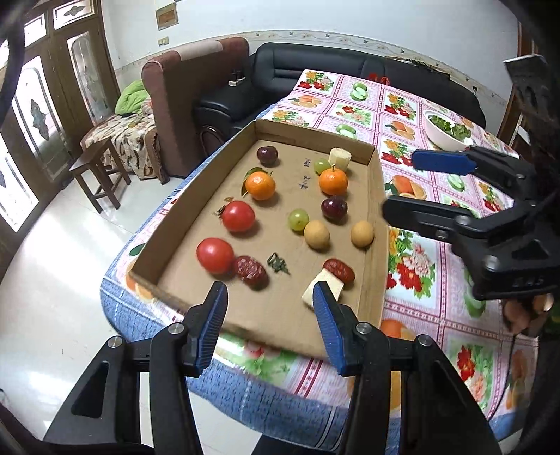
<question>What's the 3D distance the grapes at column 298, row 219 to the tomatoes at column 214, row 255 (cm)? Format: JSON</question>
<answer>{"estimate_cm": 8.9}</answer>
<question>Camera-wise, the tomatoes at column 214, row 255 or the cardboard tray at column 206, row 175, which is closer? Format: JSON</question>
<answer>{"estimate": "tomatoes"}</answer>
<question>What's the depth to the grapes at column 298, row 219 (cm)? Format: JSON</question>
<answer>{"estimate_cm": 21.6}</answer>
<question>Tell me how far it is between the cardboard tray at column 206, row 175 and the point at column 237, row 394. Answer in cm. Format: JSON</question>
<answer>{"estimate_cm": 23.2}</answer>
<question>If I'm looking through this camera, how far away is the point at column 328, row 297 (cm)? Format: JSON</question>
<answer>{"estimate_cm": 10.1}</answer>
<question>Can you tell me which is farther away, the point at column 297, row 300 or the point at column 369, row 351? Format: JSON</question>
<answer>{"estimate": "point at column 297, row 300"}</answer>
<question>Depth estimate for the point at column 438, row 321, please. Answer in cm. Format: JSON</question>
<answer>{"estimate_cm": 16.8}</answer>
